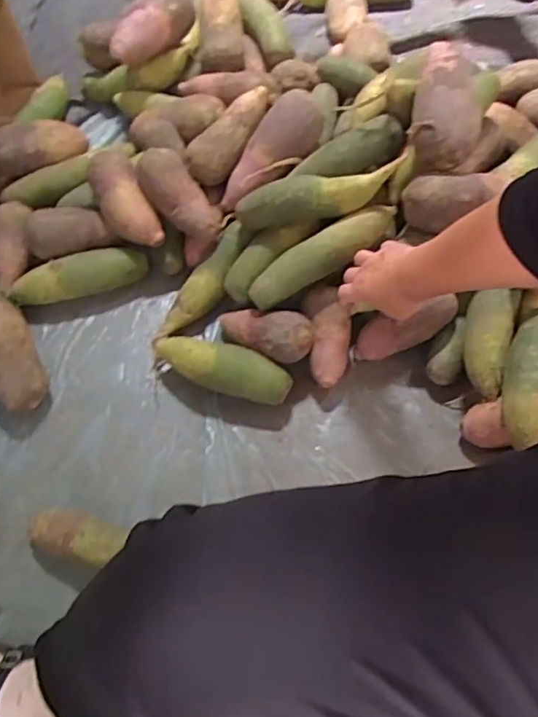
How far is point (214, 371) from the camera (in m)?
0.693
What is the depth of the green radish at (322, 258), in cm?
70.9
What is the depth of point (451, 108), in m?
0.637
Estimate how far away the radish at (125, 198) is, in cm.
77.6
